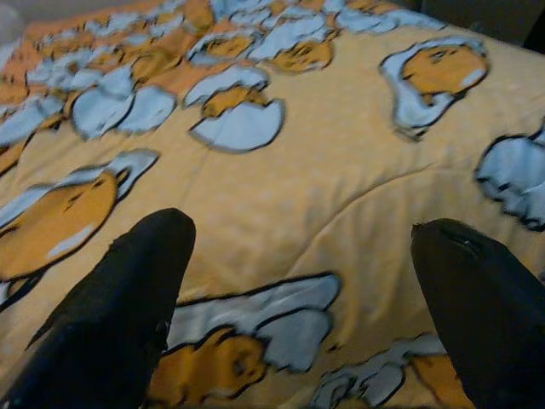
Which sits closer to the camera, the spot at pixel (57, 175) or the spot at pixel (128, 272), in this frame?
the spot at pixel (128, 272)
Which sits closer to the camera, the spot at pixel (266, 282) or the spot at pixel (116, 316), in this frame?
the spot at pixel (116, 316)
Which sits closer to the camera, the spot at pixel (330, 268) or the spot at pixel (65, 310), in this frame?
the spot at pixel (65, 310)
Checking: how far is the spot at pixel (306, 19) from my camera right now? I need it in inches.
28.6 in
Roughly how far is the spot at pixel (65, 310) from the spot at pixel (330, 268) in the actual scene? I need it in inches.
10.1 in
